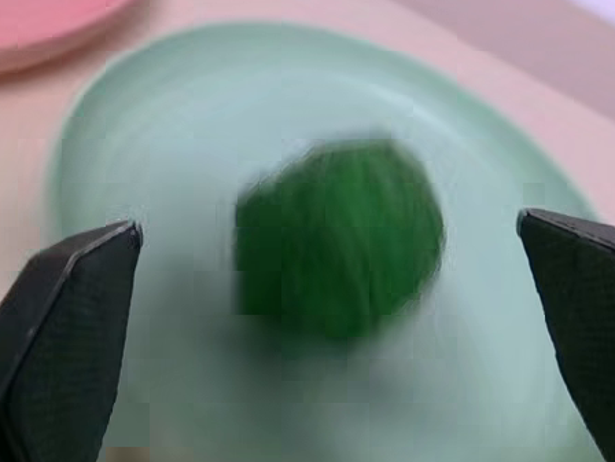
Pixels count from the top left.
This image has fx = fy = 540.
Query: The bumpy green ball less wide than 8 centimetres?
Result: yes
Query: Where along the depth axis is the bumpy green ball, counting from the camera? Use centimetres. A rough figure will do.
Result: It's about 12 centimetres away.
